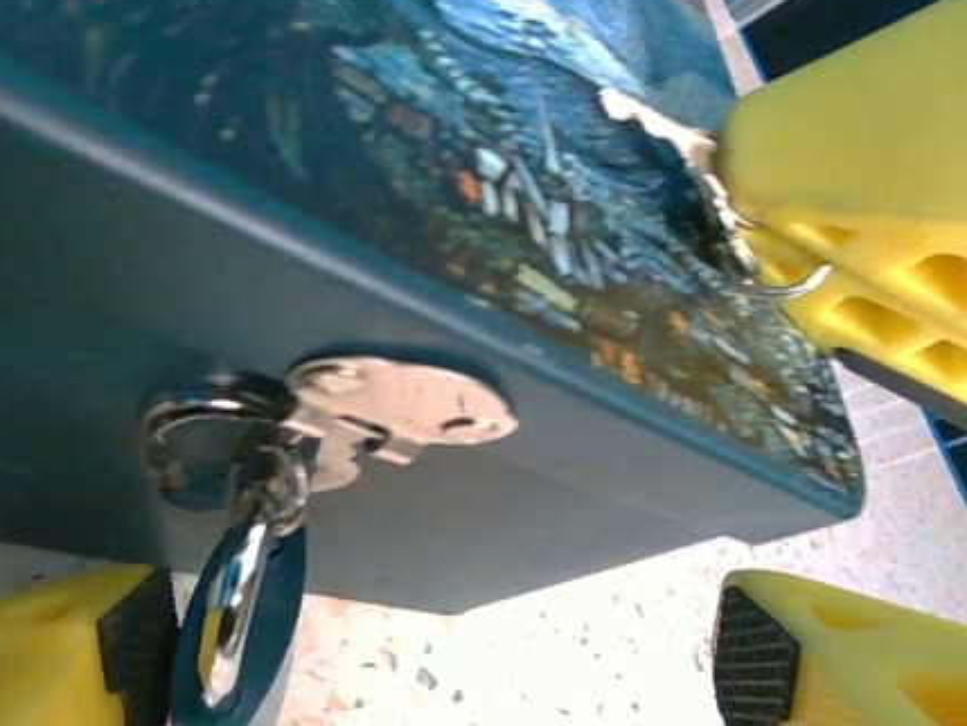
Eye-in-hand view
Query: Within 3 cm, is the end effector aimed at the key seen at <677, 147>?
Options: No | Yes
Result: No
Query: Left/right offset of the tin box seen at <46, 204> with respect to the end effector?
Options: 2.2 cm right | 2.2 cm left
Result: 2.2 cm left
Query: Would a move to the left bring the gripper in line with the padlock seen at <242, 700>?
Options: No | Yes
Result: Yes
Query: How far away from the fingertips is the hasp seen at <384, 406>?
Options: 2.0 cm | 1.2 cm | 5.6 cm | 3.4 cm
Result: 3.4 cm
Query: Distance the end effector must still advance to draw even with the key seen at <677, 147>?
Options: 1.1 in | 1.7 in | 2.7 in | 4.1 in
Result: 1.7 in
